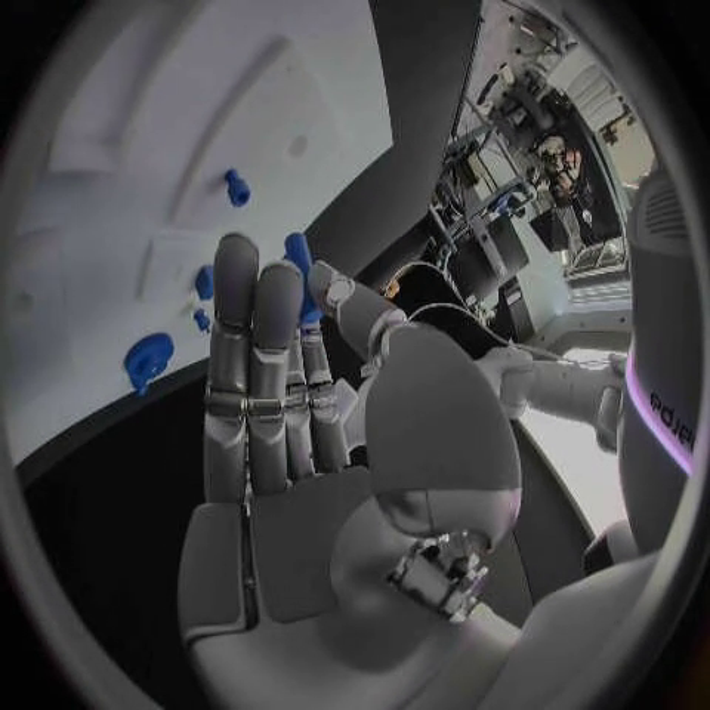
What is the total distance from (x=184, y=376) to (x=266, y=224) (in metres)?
0.303

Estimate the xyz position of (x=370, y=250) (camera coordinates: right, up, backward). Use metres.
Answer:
(0.056, 0.224, -0.505)

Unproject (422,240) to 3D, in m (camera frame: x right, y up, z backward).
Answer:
(0.497, 0.626, -1.221)

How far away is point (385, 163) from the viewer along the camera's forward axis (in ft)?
0.659

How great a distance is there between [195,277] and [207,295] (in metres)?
0.022

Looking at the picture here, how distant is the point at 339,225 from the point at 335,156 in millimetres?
133

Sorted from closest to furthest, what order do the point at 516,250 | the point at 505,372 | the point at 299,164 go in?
the point at 299,164 < the point at 505,372 < the point at 516,250

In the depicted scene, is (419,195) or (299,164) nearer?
(299,164)

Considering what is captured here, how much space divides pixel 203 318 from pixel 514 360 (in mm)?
517

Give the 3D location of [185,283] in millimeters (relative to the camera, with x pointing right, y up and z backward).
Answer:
(-151, 52, -139)

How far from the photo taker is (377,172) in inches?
8.26

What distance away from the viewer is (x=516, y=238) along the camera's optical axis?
0.867 metres

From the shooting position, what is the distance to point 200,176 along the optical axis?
0.259 feet

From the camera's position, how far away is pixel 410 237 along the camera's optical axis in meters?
1.199

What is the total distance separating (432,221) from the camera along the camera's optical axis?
1026 millimetres

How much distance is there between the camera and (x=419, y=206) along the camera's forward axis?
1.395 ft

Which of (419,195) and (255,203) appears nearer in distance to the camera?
(255,203)

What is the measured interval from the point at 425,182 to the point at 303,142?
1.030 ft

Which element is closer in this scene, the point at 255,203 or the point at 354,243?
the point at 255,203

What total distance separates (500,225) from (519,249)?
0.165 metres

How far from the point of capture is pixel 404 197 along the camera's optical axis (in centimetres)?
32.9

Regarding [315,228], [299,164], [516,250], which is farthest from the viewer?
[516,250]

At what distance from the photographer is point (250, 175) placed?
0.348ft
